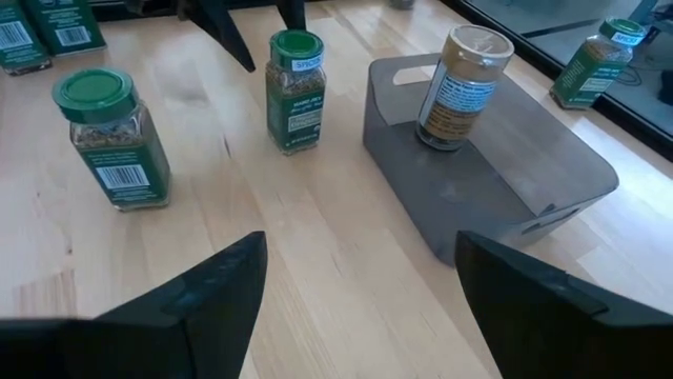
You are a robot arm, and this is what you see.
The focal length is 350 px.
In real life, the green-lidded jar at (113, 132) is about 10.6 cm long.
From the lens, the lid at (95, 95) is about 20.9 cm away.
